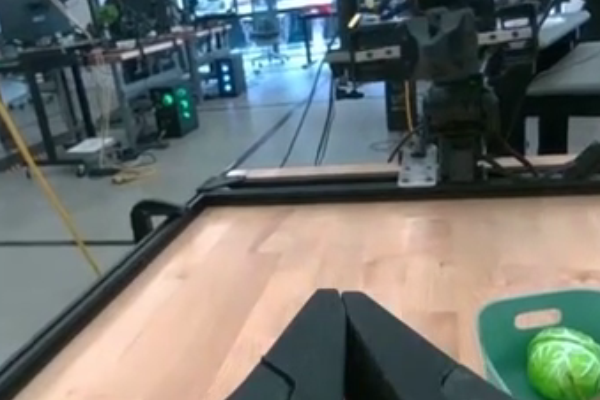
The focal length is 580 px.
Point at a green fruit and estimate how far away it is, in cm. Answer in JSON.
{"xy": [565, 369], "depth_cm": 35.2}
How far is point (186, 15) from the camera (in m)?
4.944
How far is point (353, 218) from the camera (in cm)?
73.8
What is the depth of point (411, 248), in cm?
63.3
